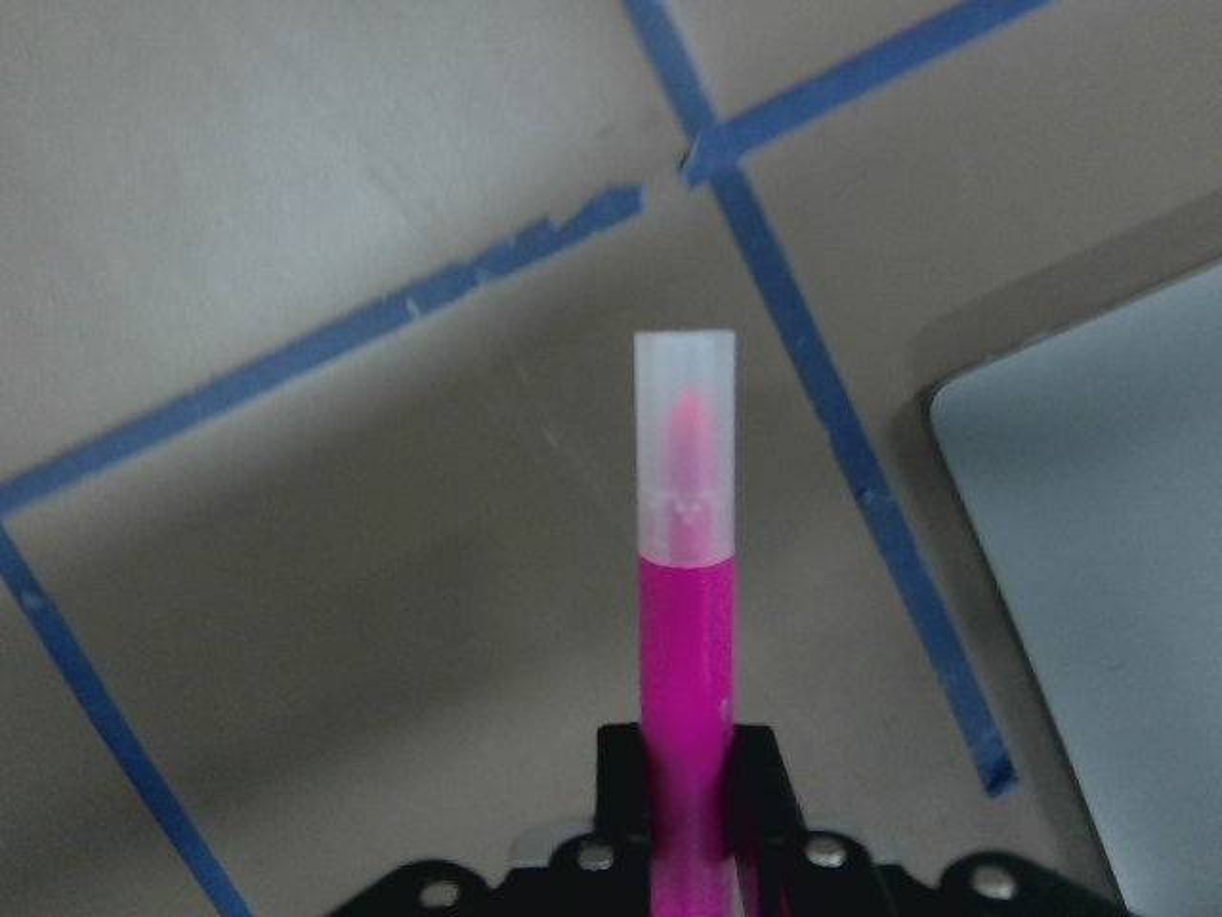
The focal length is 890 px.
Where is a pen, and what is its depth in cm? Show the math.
Location: (684, 367)
Edges: (640, 623), (732, 623)
Span in the image = 732 - 640 = 92 px
Physical span ≈ 1.5 cm
Distance from the camera = focal length × physical span / span in the image = 890 × 1.5 / 92 = 14.5 cm
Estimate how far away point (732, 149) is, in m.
0.230
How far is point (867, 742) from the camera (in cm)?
26.4
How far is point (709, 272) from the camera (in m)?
0.237
